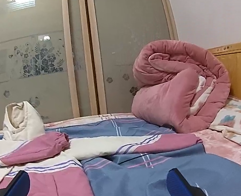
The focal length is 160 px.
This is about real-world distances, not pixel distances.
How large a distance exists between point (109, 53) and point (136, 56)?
233 millimetres

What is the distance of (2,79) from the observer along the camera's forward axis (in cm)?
107.5

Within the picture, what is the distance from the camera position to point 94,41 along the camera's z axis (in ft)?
4.279

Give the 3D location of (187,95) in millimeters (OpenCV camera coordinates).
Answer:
(334, -23, 777)

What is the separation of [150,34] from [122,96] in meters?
0.643

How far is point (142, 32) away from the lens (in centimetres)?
143.3

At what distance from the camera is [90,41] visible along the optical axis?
4.327 feet

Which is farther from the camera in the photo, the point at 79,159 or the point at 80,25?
the point at 80,25

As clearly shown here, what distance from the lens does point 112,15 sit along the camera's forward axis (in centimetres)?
134.5

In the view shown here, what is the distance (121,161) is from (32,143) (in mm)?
319

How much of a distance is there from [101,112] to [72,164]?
946mm

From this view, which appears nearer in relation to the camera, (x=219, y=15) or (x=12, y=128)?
(x=12, y=128)

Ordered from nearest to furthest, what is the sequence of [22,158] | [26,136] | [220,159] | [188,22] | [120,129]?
[220,159], [22,158], [26,136], [120,129], [188,22]

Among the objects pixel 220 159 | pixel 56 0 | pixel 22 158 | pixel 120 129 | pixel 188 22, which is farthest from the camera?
pixel 188 22

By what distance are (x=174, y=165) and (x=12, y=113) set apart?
2.716 feet

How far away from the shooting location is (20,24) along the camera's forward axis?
1.103 metres

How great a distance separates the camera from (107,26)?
1.336 metres

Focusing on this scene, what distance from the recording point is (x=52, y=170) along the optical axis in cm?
36.4

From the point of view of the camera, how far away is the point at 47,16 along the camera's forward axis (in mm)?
1175

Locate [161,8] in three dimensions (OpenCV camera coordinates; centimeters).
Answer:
(43.8, -93.4, 149.7)

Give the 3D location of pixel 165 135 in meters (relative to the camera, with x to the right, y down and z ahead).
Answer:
(0.163, 0.130, 0.564)

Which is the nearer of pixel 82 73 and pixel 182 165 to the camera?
pixel 182 165

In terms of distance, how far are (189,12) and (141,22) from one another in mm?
473
